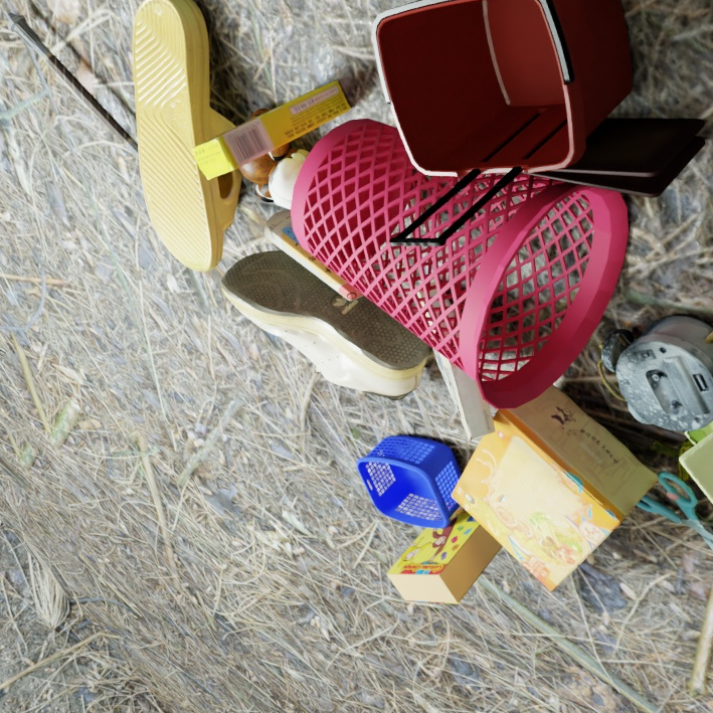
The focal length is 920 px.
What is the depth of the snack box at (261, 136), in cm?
77.8
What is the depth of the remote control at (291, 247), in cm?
93.4
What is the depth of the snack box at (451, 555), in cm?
101.9
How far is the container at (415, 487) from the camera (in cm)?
104.7
